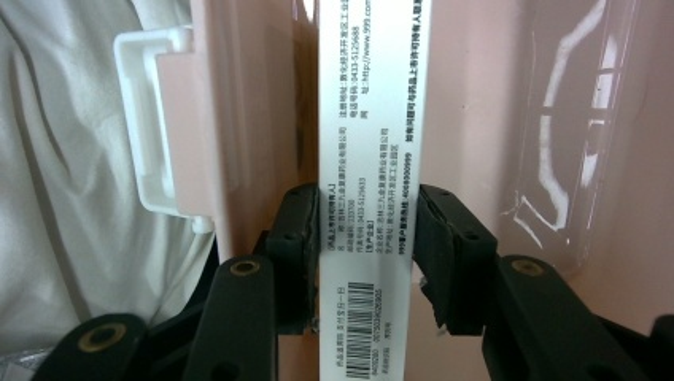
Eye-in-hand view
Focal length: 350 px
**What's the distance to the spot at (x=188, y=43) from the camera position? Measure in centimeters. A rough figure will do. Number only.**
6

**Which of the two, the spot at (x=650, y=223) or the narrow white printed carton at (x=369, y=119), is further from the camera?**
spot at (x=650, y=223)

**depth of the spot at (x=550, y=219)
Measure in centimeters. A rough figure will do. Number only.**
19

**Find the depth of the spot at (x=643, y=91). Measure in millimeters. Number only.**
165

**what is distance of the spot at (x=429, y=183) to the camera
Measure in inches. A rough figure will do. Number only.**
7

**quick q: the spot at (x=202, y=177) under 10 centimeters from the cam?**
yes

